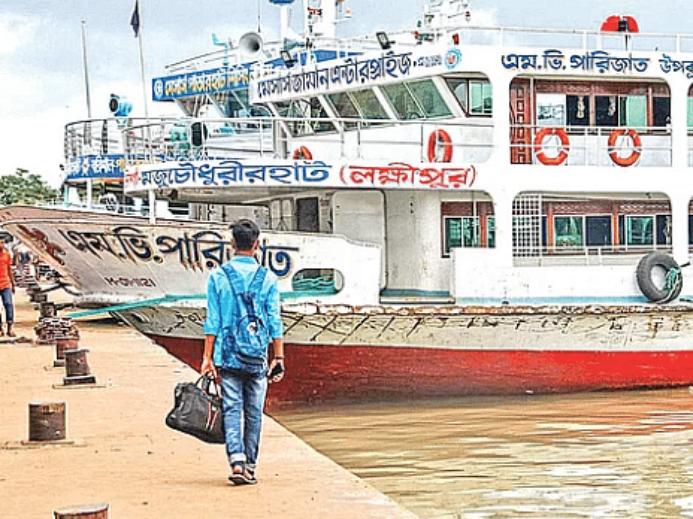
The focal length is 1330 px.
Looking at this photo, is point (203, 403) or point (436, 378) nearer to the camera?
point (203, 403)

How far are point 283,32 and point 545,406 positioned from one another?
9.81m

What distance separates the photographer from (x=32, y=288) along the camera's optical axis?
28.2 meters

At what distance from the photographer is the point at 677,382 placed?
17851mm

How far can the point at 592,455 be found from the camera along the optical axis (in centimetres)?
1316

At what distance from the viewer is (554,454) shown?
13.2m

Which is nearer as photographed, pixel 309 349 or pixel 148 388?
pixel 148 388

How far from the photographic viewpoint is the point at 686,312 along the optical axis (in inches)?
683

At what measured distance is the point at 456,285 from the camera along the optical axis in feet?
55.0

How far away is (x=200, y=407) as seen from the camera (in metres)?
8.06

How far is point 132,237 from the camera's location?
16556 mm

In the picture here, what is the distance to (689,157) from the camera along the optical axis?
752 inches

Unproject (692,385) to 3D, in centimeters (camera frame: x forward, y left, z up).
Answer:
(1797, -470, -172)

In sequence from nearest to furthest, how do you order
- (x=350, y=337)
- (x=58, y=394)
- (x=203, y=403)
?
1. (x=203, y=403)
2. (x=58, y=394)
3. (x=350, y=337)

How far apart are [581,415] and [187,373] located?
4.90 metres

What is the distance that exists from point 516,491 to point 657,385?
22.5 ft

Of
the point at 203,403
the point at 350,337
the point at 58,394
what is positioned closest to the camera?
the point at 203,403

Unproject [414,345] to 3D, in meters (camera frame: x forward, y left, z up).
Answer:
(16.20, -0.83, -1.05)

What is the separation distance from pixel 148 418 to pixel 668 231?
10.1 meters

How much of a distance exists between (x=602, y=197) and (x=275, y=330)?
10956 millimetres

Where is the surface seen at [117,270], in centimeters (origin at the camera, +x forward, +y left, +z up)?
(1707, 295, -14)

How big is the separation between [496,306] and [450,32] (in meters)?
4.32
